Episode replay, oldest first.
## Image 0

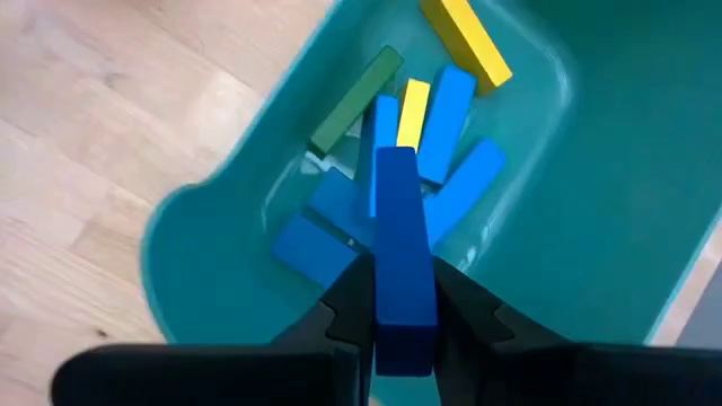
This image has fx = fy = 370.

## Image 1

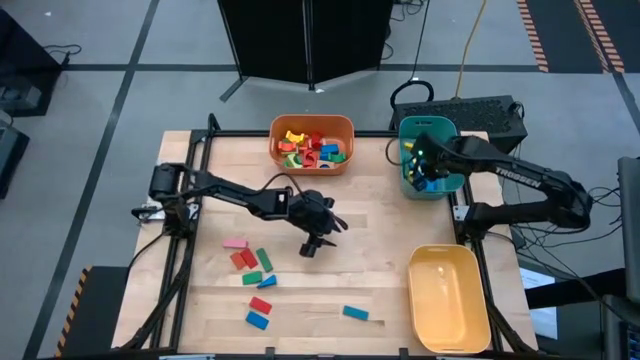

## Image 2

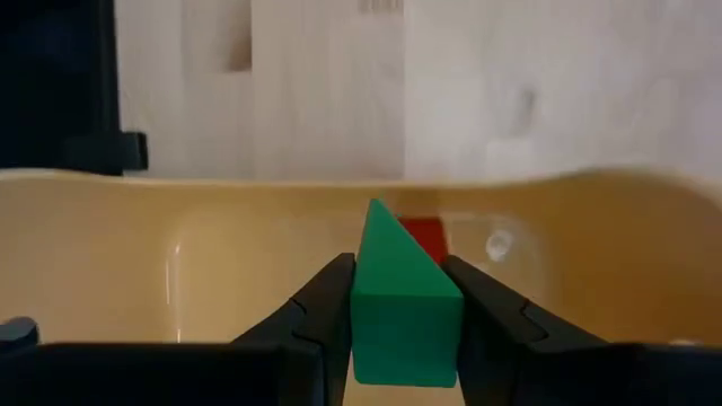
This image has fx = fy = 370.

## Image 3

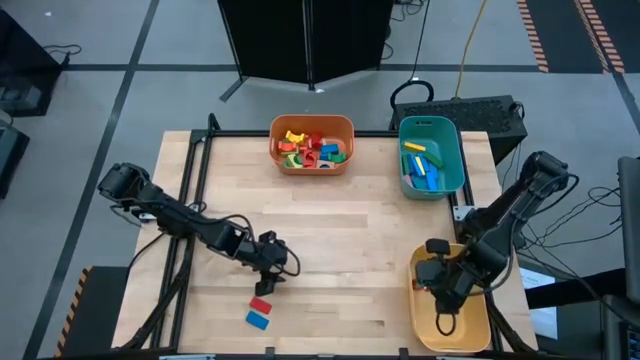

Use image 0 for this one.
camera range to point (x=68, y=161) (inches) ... 8.4
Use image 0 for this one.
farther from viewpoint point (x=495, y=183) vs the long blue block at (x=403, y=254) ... point (x=495, y=183)
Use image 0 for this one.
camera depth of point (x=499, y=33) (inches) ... 10.1
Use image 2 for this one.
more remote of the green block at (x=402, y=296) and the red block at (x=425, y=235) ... red block
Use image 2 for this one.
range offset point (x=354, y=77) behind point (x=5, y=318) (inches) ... 2.9
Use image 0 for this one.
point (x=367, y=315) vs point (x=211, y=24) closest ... point (x=367, y=315)
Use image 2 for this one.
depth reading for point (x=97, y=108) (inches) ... 9.5
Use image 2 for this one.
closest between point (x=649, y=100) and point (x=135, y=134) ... point (x=649, y=100)
